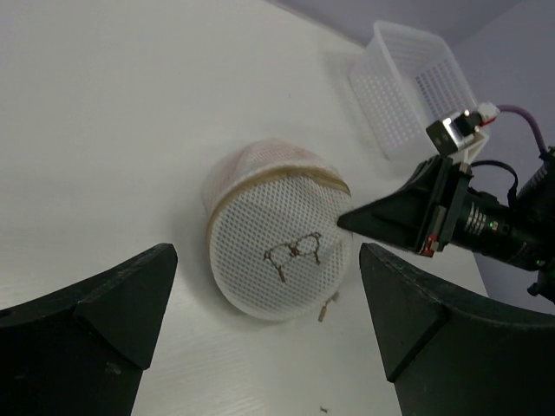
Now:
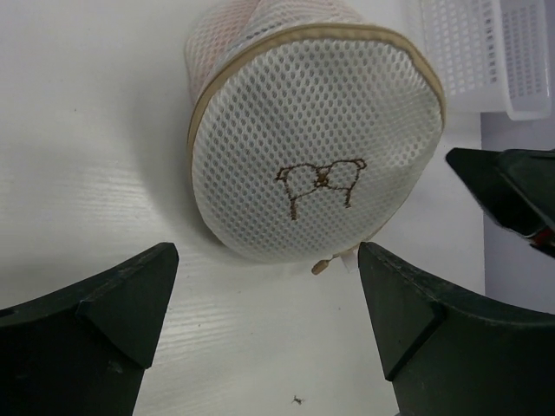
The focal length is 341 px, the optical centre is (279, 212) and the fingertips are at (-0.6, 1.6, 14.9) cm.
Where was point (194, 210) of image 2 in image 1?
[216, 290]
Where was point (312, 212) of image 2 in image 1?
[295, 274]
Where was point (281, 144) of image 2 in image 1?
[266, 235]
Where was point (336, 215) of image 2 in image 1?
[312, 271]
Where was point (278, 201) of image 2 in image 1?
[269, 272]
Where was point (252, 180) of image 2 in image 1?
[249, 264]
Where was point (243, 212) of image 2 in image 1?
[248, 285]
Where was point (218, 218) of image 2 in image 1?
[233, 292]
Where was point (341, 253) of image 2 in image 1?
[327, 296]
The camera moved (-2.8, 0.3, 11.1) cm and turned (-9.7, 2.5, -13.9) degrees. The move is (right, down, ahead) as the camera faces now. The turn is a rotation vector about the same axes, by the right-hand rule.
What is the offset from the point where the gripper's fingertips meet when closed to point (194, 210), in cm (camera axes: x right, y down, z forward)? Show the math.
Match in image 1: (216, 290)
Lens distortion: small
Corrected for the turn = (216, 290) rotated by (9.7, -2.5, 13.9) degrees = (192, 213)
Shift in y = 213 − 210 = 3 px, too small to triangulate
Depth ≈ 22.9 cm
Right of the camera = (x − centre x) × depth ÷ focal length = (194 − 279) × 22.9 ÷ 341 = -5.7 cm
Down from the camera = (y − centre y) × depth ÷ focal length = (210 − 212) × 22.9 ÷ 341 = -0.1 cm
From the fingertips = (right, down, depth) − fingertips = (-5.7, -0.1, 22.9) − (-0.6, 1.6, 14.9) = (-5.1, -1.7, 8.0) cm
If I closed now, would that point be between the fingertips? no
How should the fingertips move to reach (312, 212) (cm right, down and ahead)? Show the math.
Match in image 1: (295, 274)
Lens distortion: small
Corrected for the turn = (295, 274) rotated by (9.7, -2.5, 13.9) degrees = (272, 216)
Shift in x = 272 − 312 = -40 px
Pixels from centre = 272 − 279 = -7 px
Depth = (focal length × move right − pixels from centre × move ahead) ÷ shift = (341 × (-2.8) − (-7) × 11.1) ÷ (-40) = (-954.8 − (-77.7)) ÷ (-40) = -877.1 ÷ (-40) = 21.9 cm
Right of the camera = (x − centre x) × depth ÷ focal length = (312 − 279) × 21.9 ÷ 341 = 2.1 cm
Down from the camera = (y − centre y) × depth ÷ focal length = (212 − 212) × 21.9 ÷ 341 = 0.0 cm
From the fingertips = (right, down, depth) − fingertips = (2.1, 0.0, 21.9) − (-0.6, 1.6, 14.9) = (2.7, -1.6, 7.0) cm
If I closed now, would that point be between the fingertips? no
